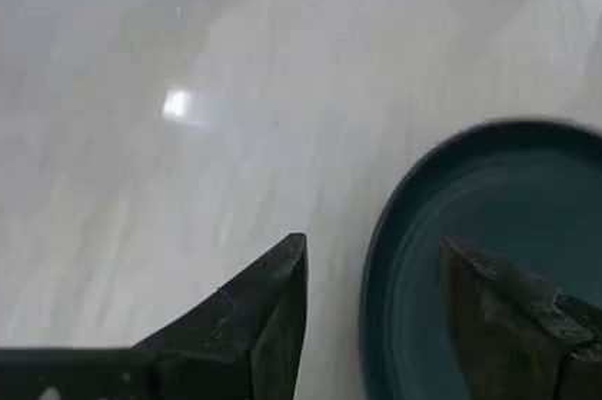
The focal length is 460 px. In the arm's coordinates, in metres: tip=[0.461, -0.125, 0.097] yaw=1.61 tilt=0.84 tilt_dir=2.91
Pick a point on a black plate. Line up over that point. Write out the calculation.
Black plate: pixel (529, 187)
Where the gripper would land: (297, 314)
Offset right in the image ≈ 0.115 m
Offset up in the image ≈ 0.065 m
Image right, in the arm's axes = (cos(yaw), sin(yaw)) = (cos(1.61), sin(1.61)) = (-0.039, 0.999)
Image up, in the arm's axes = (-sin(yaw), cos(yaw)) = (-0.999, -0.039)
Move = offset right × image right + offset up × image up = 0.115 × (-0.039, 0.999) + 0.065 × (-0.999, -0.039) = (-0.069, 0.112) m
New position = tip + move = (0.461, -0.125) + (-0.069, 0.112) = (0.392, -0.013) m
Length of the move = √((-0.069)² + 0.112²) = 0.132 m
Lined up before moving (within 0.02 m)? 0.132 ≥ 0.02, so no
